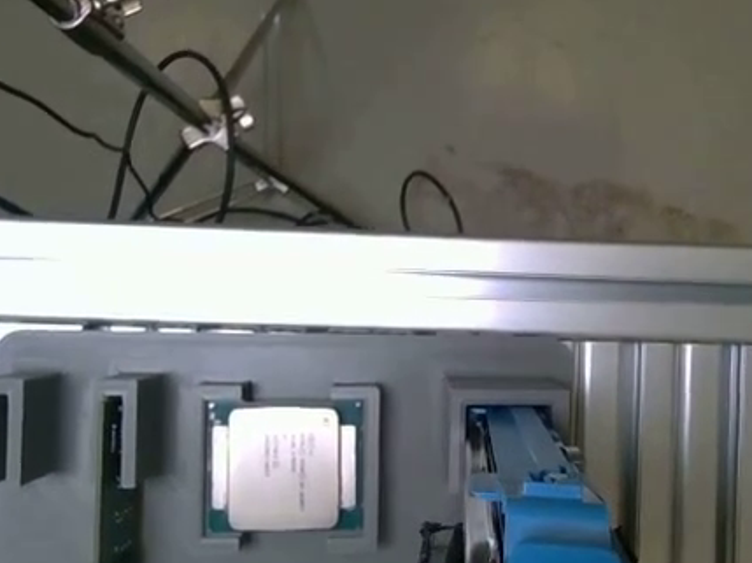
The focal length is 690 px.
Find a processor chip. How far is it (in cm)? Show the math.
Location: (283, 477)
Endpoints: (283, 407), (283, 530)
Span in pixels = 530 - 407 = 123 px
Real span ≈ 4.2 cm
Distance from the camera = focal length × real span / span in pixels = 690 × 4.2 / 123 = 23.6 cm
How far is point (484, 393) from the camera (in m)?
0.21
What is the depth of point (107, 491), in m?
0.22
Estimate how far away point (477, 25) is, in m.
1.11
